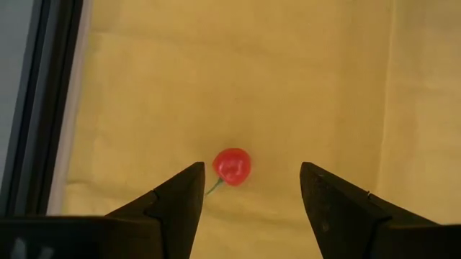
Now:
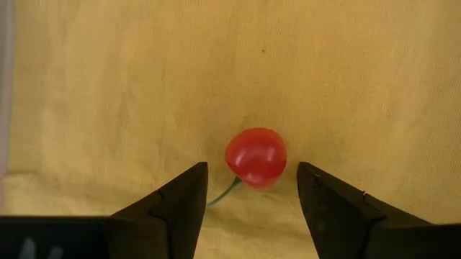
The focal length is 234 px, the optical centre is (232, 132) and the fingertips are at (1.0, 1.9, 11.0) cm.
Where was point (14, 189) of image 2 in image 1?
[71, 193]
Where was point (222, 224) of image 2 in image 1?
[211, 212]
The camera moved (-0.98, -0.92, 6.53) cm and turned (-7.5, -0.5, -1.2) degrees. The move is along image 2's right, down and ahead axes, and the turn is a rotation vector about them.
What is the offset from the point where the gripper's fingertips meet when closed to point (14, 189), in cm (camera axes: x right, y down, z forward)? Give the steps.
Match in image 1: (71, 193)
Lens distortion: small
With the camera's turn undone = (71, 193) rotated by (7.5, 0.5, 1.2) degrees = (77, 158)
Shift in x = 77 - 14 = 63 px
Pixels from centre = 77 - 232 = -155 px
Depth = (focal length * move right - pixels from centre * move ahead) / shift = (234 * (-0.98) - (-155) * 6.53) / 63 = (-229.32 - (-1012.15)) / 63 = 782.83 / 63 = 12.4 cm
Right of the camera: about -11.7 cm
Down from the camera: about 3.1 cm
Offset = (right, down, depth) - fingertips = (-11.7, 3.1, 12.4) - (1.0, 1.9, 11.0) = (-12.7, 1.2, 1.4) cm
Would the fingertips close on that exact spot? no
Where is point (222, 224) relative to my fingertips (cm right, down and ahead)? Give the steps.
Match in image 1: (211, 212)
Lens distortion: small
With the camera's turn undone = (211, 212) rotated by (7.5, 0.5, 1.2) degrees = (212, 179)
Shift in y = 179 - 224 = -45 px
Pixels from centre = 179 - 132 = 47 px
Depth = (focal length * move down - pixels from centre * move ahead) / shift = (234 * (-0.92) - 47 * 6.53) / (-45) = (-215.28 - 306.91) / (-45) = -522.19 / (-45) = 11.6 cm
Right of the camera = (x - centre x) * depth / focal length = (222 - 232) * 11.6 / 234 = -0.5 cm
Down from the camera = (y - centre y) * depth / focal length = (224 - 132) * 11.6 / 234 = 4.6 cm
Offset = (right, down, depth) - fingertips = (-0.5, 4.6, 11.6) - (1.0, 1.9, 11.0) = (-1.5, 2.7, 0.6) cm
Would the fingertips close on that exact spot? no
